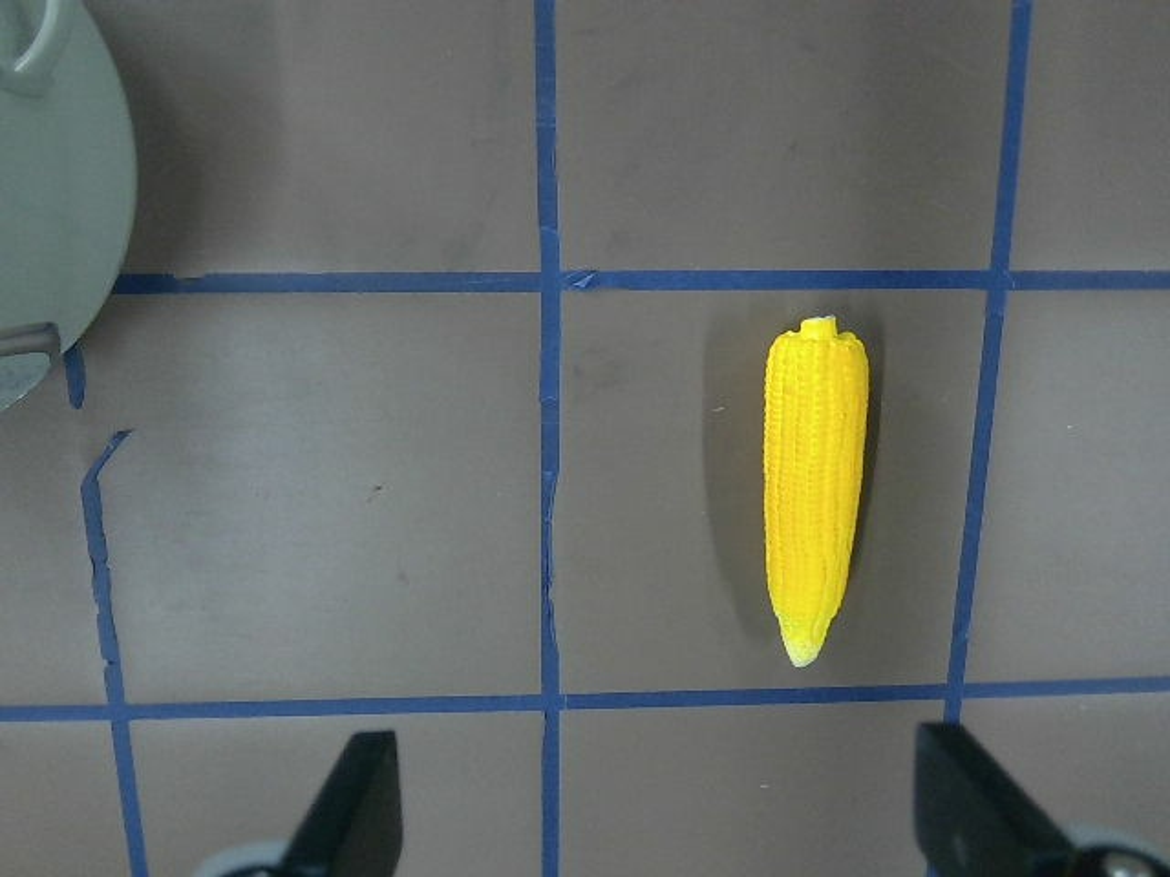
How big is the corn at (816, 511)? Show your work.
True size ~ 18.2 cm
Edges: (816, 318), (816, 656)
Size in the image = 656 - 318 = 338 px
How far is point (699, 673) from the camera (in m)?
0.490
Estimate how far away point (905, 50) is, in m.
0.420
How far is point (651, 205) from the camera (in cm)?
43.1
